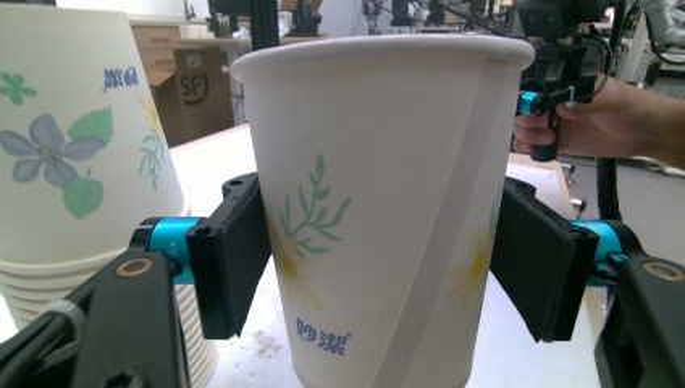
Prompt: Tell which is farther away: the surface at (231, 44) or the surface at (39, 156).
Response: It would be the surface at (231, 44).

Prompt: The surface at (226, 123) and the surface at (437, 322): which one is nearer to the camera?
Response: The surface at (437, 322) is closer to the camera.

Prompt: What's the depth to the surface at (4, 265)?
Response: 11.8 centimetres.

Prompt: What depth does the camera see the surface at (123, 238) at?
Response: 12.7 centimetres, roughly.

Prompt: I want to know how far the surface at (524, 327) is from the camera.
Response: 22.1 centimetres, roughly.

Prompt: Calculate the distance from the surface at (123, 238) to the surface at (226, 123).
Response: approx 274.4 centimetres

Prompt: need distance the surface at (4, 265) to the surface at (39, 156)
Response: Somewhere around 4.3 centimetres.

